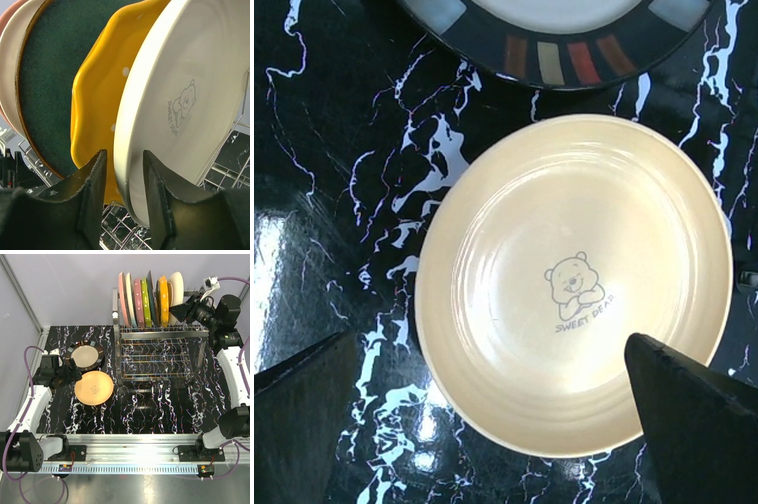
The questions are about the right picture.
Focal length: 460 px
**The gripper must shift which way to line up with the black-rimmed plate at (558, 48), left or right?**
I'd say right.

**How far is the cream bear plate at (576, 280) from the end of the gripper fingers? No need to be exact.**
0.15 m.

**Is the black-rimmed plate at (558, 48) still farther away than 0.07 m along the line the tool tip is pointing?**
Yes

